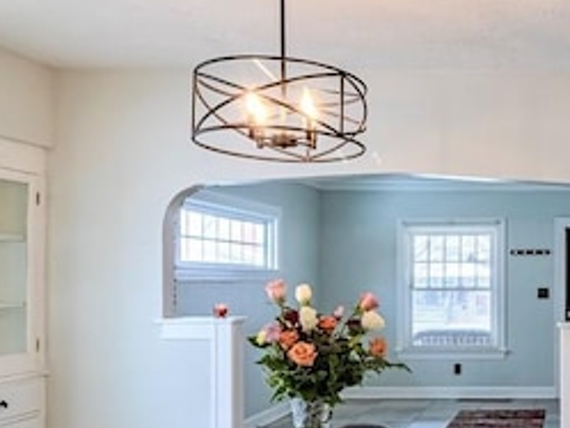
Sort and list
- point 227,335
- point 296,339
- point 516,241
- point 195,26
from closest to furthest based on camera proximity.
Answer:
1. point 296,339
2. point 195,26
3. point 227,335
4. point 516,241

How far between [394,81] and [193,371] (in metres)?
1.92

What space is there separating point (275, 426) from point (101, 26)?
485 centimetres

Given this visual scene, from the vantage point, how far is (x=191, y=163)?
430 cm

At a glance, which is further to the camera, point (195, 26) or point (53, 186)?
point (53, 186)

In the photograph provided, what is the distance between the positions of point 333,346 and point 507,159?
170 centimetres

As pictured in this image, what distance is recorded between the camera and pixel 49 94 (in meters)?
4.41

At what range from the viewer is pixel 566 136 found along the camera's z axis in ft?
12.6

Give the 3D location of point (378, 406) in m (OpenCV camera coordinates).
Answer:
(1.05, 2.12, 8.18)

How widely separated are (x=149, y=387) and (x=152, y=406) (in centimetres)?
10

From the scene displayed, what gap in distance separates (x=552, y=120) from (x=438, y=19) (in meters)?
1.11

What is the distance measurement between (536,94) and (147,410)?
2726 mm

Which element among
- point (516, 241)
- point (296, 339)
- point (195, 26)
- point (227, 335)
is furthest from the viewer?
point (516, 241)

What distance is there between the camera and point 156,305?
4308mm

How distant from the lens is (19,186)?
4.33 meters

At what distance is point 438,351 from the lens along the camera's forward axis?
8.50 metres

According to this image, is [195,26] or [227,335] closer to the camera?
[195,26]

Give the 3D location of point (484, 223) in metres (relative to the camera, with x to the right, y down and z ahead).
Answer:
(2.29, 0.10, 8.38)

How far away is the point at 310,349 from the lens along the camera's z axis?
2698 mm

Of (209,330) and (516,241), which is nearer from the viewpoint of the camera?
(209,330)

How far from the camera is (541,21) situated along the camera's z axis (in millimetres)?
3078

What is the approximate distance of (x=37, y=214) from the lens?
4.39 metres

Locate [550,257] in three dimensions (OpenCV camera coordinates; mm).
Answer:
(3031, 496, 8189)
